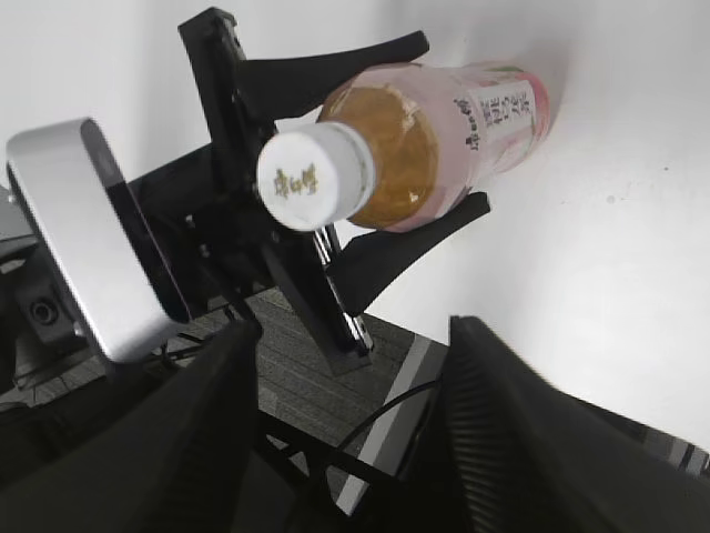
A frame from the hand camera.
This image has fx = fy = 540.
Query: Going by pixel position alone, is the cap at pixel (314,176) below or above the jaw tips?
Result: above
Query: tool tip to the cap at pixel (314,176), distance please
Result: 0.06 m
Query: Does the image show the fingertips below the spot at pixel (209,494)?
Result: no
